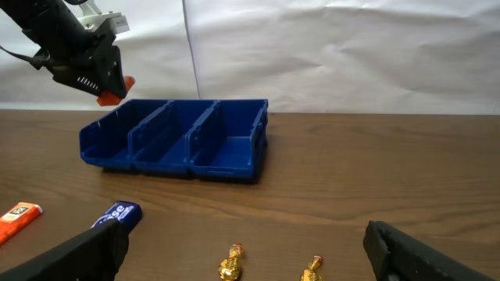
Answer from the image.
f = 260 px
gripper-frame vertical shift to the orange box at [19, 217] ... down 17.8 centimetres
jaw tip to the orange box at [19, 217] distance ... 40.1 centimetres
